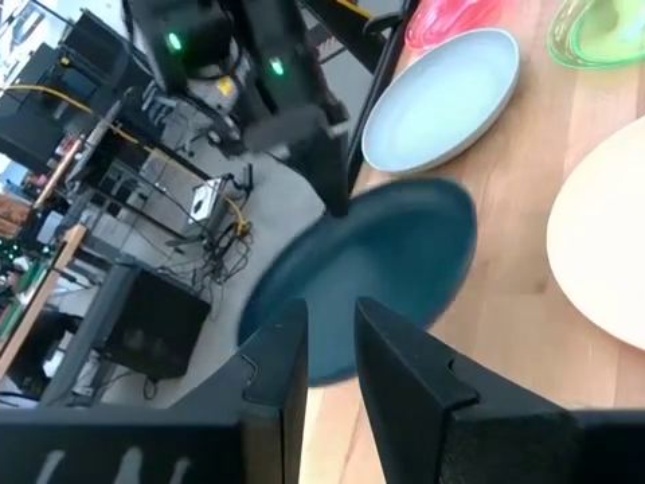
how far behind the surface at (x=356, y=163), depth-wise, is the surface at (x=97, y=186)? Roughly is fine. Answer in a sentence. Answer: The distance from the camera to the surface at (x=97, y=186) minus the distance to the surface at (x=356, y=163) comes out to 213 cm.
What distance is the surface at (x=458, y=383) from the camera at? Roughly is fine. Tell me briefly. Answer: The depth of the surface at (x=458, y=383) is 7 cm.
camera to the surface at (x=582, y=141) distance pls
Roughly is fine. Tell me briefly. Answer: The camera depth at the surface at (x=582, y=141) is 38 cm.
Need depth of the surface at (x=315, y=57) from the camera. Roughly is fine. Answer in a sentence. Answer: Measured from the camera, the surface at (x=315, y=57) is 35 cm away.
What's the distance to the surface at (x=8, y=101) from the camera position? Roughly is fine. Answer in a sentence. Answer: Seen from the camera, the surface at (x=8, y=101) lies at a depth of 241 cm.
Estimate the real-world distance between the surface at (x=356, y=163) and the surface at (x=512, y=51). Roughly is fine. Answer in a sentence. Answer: From the surface at (x=356, y=163) to the surface at (x=512, y=51) it is 22 cm.
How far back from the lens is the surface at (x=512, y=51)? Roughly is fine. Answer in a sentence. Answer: The surface at (x=512, y=51) lies at roughly 47 cm from the camera.
